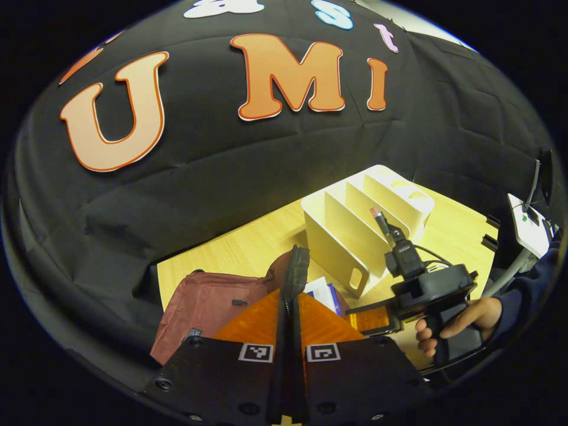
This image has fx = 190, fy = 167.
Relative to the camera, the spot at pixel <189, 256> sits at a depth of 0.581 m.
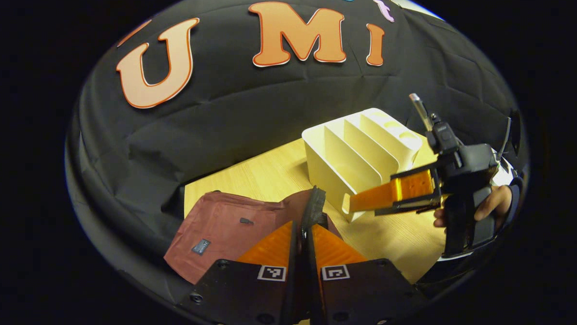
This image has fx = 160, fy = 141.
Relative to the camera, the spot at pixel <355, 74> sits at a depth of 0.523 m.
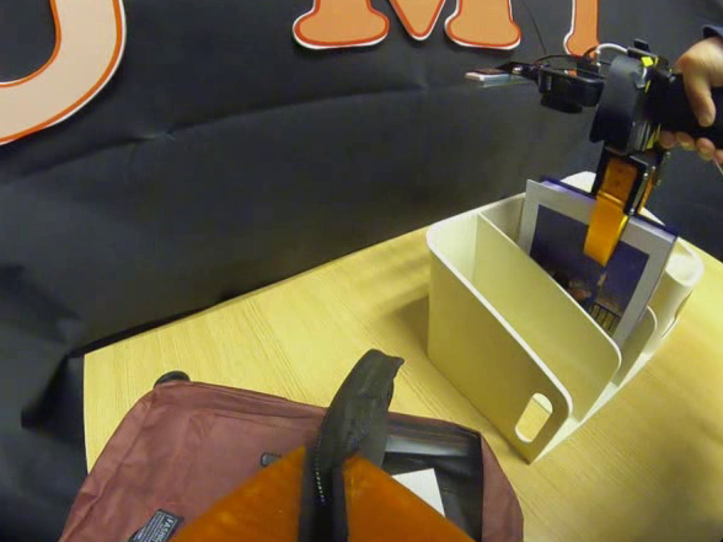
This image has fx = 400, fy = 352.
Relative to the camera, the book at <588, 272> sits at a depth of 0.362 m.
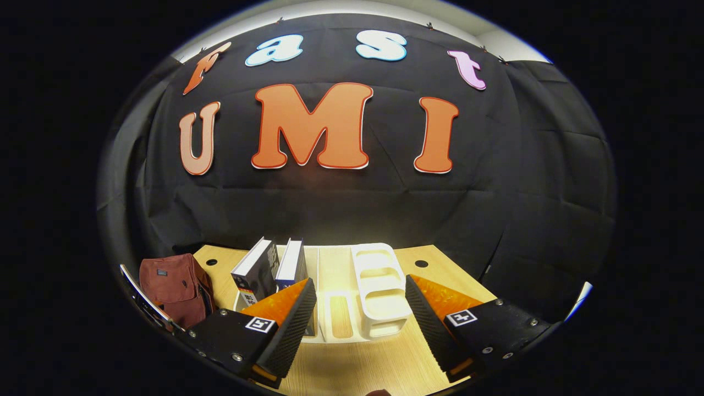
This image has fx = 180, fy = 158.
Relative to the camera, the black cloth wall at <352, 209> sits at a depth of 0.587 m.
